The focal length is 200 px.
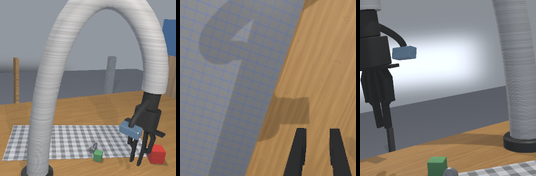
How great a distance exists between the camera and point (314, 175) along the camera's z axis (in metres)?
0.22

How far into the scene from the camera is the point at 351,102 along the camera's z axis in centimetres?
18.9

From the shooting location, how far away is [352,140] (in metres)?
0.20

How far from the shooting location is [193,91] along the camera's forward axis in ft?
3.68

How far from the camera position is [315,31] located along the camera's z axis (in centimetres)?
17.5

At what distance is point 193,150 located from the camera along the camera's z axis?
1235 mm

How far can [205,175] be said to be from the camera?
50.27 inches
